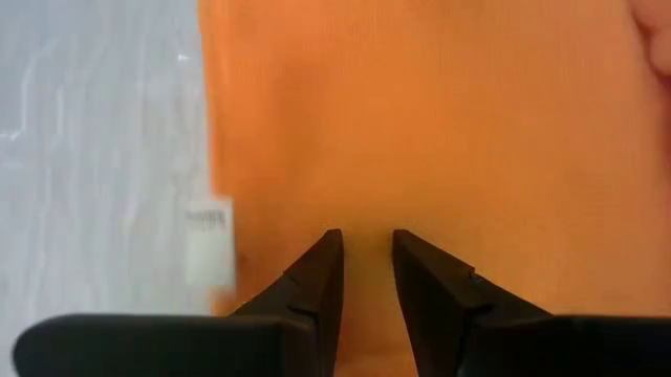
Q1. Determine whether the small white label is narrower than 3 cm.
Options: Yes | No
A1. Yes

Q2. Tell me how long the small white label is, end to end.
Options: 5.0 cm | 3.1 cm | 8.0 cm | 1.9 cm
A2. 3.1 cm

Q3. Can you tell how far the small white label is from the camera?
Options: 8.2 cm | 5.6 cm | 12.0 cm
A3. 12.0 cm

